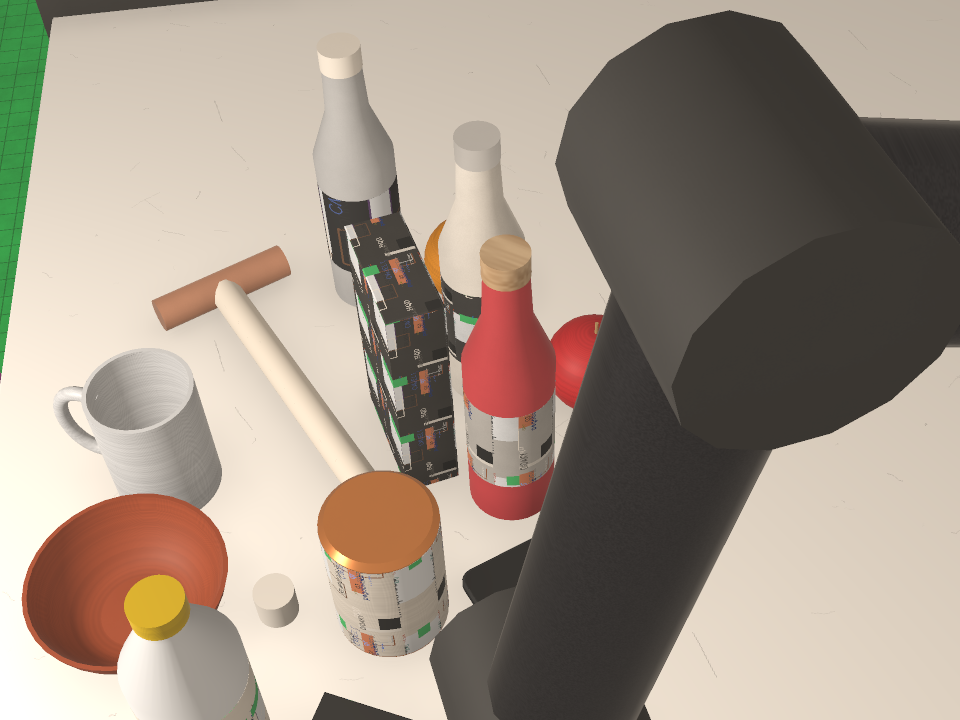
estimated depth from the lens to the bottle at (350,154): 920mm.
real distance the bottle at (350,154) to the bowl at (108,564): 331mm.
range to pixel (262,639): 841mm.
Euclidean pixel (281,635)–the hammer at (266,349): 232mm.
